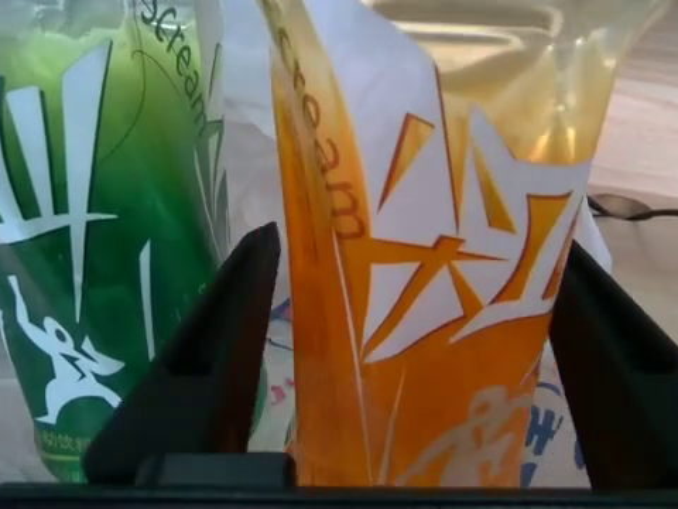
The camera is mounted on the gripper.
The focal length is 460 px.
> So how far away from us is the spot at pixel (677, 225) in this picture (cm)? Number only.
30.1
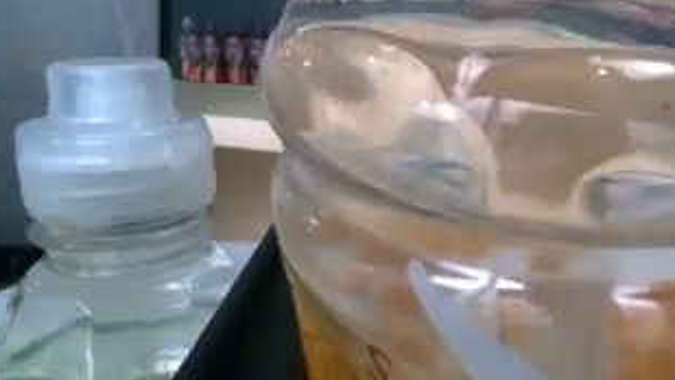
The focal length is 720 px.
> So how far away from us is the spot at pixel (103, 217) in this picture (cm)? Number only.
14.6
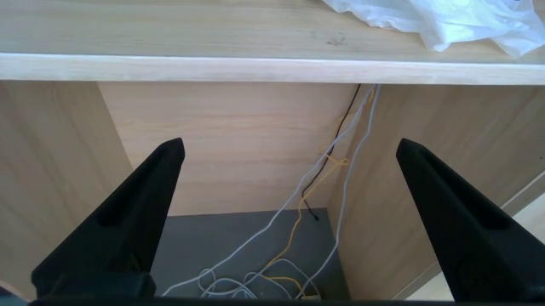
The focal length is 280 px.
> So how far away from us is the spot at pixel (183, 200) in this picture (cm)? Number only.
103.3
